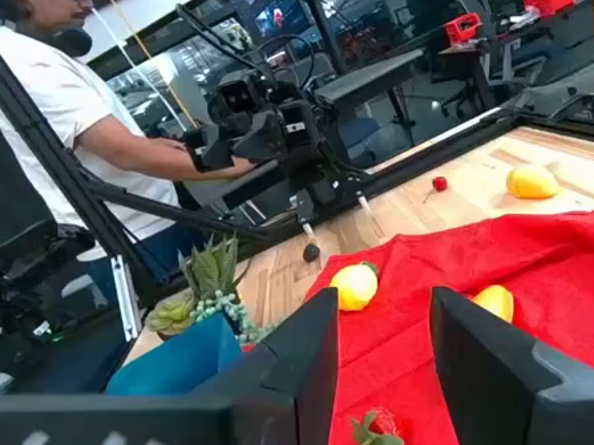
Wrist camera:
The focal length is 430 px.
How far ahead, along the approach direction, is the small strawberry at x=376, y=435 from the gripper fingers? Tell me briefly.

12.0 centimetres ahead.

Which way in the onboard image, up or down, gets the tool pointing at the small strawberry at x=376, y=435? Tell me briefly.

Needs to go down.

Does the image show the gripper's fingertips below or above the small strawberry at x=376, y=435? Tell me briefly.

The gripper's fingertips appear above the small strawberry at x=376, y=435 in the image.

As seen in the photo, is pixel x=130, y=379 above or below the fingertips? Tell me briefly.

Pixel x=130, y=379 appears below the fingertips in the photo.

